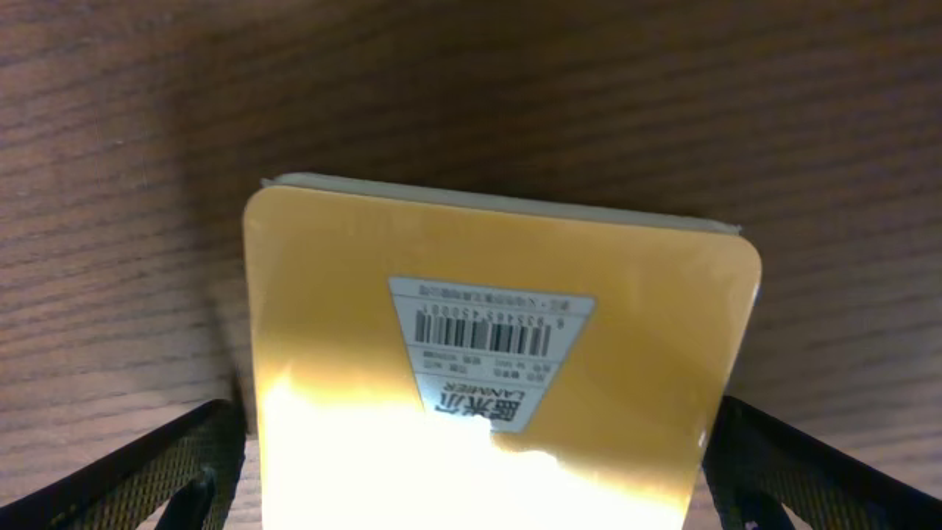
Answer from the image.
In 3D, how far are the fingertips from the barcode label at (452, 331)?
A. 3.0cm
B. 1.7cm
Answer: A
